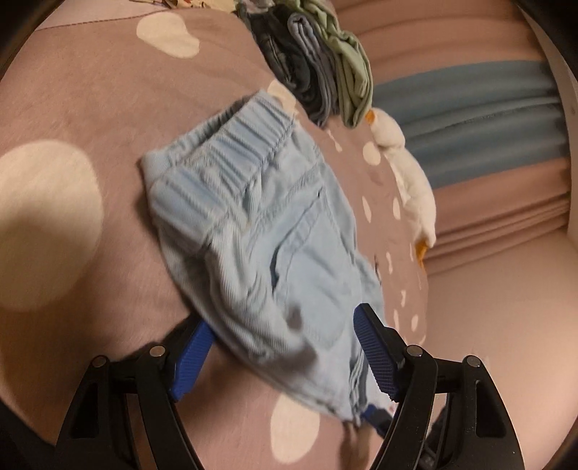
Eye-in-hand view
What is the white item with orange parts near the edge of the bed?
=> A plush toy
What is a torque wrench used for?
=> A torque wrench is used to tighten bolts or nuts to a specific torque.
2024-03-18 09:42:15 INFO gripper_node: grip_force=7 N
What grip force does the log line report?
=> The log line reports a grip force of 7 N.
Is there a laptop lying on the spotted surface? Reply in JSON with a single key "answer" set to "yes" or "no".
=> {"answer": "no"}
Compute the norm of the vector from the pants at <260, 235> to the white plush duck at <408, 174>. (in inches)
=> 33.7 inches.
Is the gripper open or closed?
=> It is open.
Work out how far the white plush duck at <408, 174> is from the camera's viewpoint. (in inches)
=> 29.7 inches.
